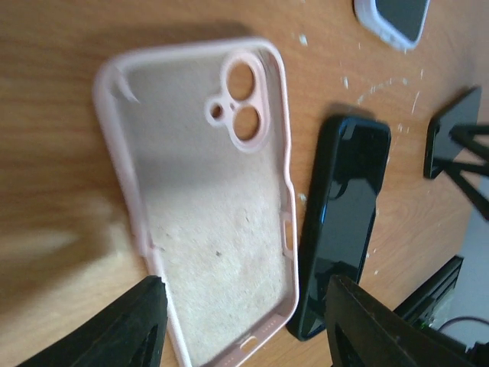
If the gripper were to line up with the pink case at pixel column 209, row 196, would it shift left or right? I'd say left.
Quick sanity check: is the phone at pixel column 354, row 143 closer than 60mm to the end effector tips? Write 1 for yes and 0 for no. 0
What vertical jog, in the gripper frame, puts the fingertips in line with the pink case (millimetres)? I'd say 13mm up.
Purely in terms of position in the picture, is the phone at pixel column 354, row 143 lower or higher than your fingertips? In the picture, the phone at pixel column 354, row 143 appears higher than the fingertips.
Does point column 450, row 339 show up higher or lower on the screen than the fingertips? Point column 450, row 339 is lower in the image.
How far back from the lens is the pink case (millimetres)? It's roughly 128mm from the lens.
